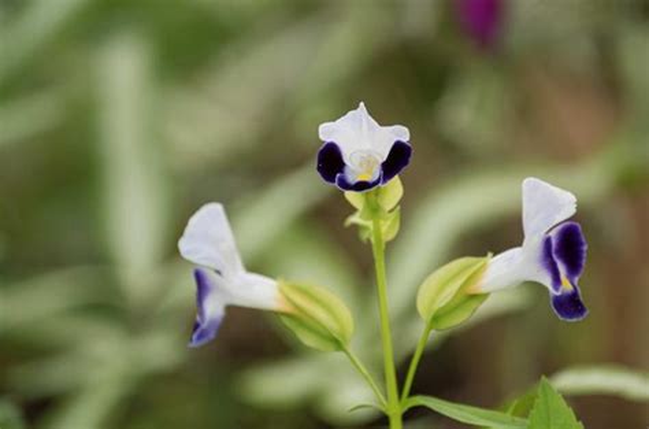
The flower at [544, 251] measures 17 millimeters across.
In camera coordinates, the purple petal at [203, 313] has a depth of 365 millimeters.
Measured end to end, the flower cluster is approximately 75 millimeters.
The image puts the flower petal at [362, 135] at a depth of 349 millimeters.
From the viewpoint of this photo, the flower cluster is 349 millimeters away.
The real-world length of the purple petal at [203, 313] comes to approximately 14 millimeters.
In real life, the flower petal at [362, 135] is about 17 millimeters long.
